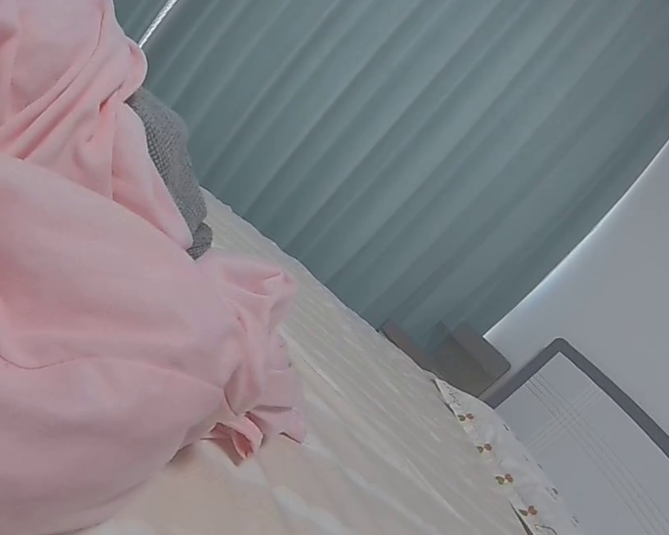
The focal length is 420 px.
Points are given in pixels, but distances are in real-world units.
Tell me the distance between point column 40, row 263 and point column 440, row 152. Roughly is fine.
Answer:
The distance is about 5ft.
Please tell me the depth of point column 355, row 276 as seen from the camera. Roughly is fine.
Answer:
Somewhere near 5ft.
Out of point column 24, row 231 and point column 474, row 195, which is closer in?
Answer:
Point column 24, row 231 is the nearer one.
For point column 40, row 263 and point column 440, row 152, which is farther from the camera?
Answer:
My answer is point column 440, row 152.
